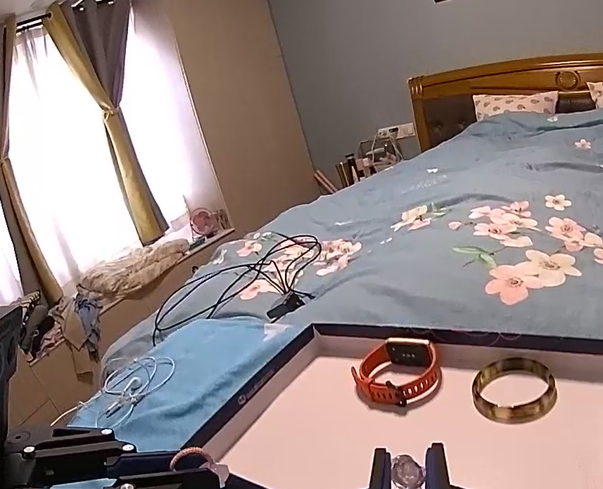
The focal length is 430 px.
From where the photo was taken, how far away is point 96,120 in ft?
8.052

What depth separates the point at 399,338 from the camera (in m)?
0.358

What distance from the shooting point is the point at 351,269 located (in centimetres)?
76.2

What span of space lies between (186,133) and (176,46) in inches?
22.54

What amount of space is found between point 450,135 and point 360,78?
763mm

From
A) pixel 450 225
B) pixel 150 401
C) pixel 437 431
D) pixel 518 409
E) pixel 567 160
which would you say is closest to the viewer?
pixel 518 409

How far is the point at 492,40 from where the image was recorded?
2.011 m

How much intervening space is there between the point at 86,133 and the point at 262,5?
146.8 centimetres

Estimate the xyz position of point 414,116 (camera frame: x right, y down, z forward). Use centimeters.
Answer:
(61.9, -77.6, 243.0)

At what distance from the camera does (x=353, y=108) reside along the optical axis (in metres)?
2.788

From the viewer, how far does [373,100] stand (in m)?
2.665

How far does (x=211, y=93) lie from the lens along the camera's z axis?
2.590m

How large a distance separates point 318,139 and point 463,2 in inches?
55.60

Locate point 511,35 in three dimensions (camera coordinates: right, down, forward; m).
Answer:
(0.996, -1.189, 1.929)

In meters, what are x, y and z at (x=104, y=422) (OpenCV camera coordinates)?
(-0.245, 0.189, 0.446)

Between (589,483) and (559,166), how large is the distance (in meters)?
1.189

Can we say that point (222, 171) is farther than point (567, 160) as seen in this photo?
Yes

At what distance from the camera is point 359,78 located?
2664 mm

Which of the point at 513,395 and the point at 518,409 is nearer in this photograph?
the point at 518,409

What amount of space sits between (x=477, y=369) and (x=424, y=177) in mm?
1195

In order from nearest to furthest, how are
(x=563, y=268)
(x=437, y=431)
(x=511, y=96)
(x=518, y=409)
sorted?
(x=518, y=409) → (x=437, y=431) → (x=563, y=268) → (x=511, y=96)

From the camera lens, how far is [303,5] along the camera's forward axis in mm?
2708
